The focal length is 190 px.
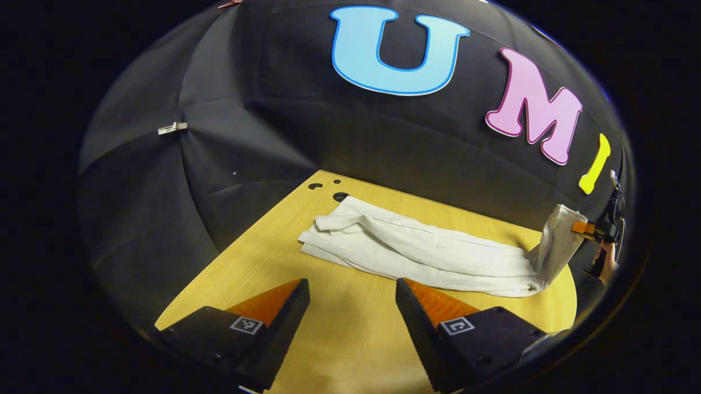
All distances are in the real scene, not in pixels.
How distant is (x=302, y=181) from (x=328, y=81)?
0.398 metres

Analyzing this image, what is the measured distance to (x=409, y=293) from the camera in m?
0.115

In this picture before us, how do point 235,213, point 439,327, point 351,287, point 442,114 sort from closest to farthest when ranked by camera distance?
point 439,327, point 351,287, point 442,114, point 235,213

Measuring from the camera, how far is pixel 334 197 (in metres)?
0.513

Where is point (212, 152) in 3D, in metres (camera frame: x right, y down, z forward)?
(-0.470, -0.172, 0.492)

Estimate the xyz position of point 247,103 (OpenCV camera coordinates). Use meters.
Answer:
(-0.344, -0.352, 0.479)

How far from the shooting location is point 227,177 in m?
0.558

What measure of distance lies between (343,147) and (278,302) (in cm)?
50.4

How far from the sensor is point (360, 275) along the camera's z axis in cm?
29.6

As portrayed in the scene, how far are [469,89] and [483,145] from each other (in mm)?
166

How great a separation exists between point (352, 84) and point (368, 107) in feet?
0.260

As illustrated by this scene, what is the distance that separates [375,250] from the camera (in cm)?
35.3

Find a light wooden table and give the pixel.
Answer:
[342,346]

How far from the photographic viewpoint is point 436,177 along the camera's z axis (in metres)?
0.503

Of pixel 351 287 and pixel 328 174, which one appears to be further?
pixel 328 174

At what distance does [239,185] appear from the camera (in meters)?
0.594

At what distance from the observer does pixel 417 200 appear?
0.559 metres

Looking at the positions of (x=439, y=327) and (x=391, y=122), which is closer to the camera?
(x=439, y=327)
